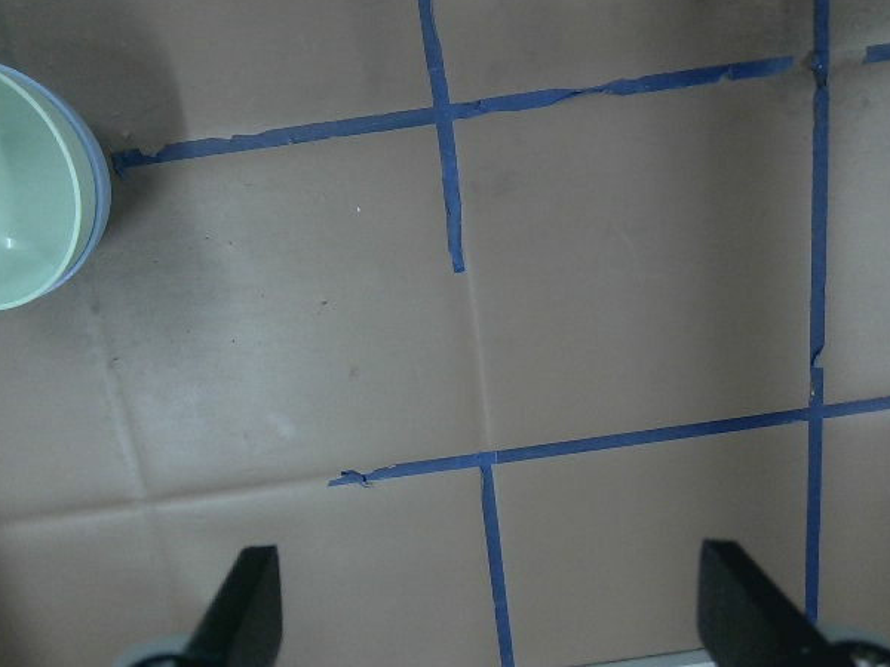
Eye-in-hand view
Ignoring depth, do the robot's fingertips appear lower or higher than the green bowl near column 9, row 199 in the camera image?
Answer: Lower
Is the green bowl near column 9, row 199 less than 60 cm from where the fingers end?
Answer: Yes
